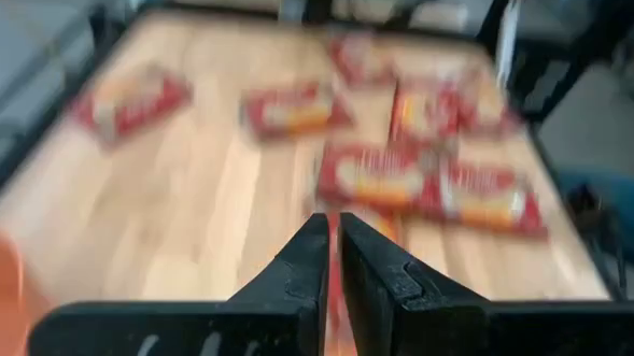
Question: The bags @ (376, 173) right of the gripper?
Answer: yes

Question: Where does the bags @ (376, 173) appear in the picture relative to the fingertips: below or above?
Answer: above

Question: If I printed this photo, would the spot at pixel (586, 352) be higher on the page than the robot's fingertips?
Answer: no

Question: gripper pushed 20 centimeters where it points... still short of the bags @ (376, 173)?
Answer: yes

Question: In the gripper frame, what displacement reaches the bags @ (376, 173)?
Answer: 7.8 centimeters to the right / 10.3 centimeters down / 31.0 centimeters forward

